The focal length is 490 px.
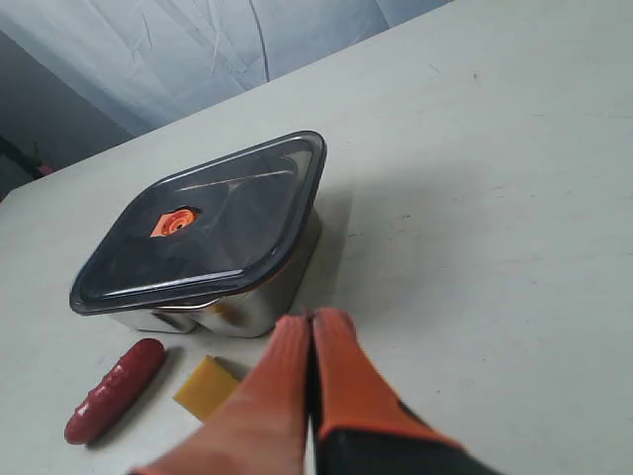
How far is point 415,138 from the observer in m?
0.44

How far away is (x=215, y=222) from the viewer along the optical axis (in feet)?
1.24

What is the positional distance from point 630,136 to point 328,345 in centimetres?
31.3

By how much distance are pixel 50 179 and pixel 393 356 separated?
0.87m

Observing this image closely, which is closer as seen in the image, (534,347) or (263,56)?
(534,347)

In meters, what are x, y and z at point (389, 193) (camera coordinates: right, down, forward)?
(0.062, -0.020, 0.407)

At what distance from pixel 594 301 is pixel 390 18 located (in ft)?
1.82

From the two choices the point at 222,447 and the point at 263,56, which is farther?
the point at 263,56

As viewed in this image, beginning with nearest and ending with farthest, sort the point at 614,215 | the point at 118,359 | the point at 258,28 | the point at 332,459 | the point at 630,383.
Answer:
the point at 332,459, the point at 630,383, the point at 614,215, the point at 118,359, the point at 258,28

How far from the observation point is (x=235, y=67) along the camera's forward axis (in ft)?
2.72

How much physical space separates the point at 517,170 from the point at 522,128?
0.05m

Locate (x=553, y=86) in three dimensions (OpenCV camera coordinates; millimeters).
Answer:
(191, -104, 394)

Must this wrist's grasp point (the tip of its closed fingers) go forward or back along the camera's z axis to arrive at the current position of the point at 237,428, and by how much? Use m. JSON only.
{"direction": "back", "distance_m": 0.050}

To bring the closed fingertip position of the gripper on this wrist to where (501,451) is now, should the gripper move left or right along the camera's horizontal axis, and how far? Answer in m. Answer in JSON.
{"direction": "right", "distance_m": 0.090}

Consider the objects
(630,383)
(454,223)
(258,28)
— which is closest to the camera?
(630,383)

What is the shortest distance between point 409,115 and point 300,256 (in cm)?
18.6

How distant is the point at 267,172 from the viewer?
0.41 meters

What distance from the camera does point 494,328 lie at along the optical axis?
28.0 cm

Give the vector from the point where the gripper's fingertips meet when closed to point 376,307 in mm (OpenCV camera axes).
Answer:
(42, 30, 213)

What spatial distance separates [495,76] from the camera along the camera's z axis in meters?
0.44

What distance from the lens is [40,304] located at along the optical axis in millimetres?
599

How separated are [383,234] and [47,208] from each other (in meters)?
0.69

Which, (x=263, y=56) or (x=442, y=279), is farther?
(x=263, y=56)

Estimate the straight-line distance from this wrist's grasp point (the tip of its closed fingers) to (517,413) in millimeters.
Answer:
172

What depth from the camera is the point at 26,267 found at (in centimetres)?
70.7

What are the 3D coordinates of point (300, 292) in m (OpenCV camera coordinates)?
(-0.012, 0.059, 0.382)

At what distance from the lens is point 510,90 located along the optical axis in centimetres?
41.7
